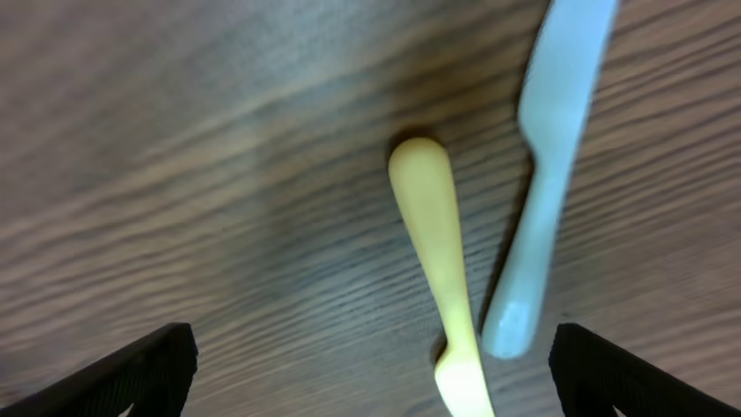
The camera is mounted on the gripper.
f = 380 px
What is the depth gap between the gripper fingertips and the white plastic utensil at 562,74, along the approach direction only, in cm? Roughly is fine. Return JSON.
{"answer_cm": 6}

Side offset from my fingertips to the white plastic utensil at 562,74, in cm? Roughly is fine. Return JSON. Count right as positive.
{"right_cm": 7}

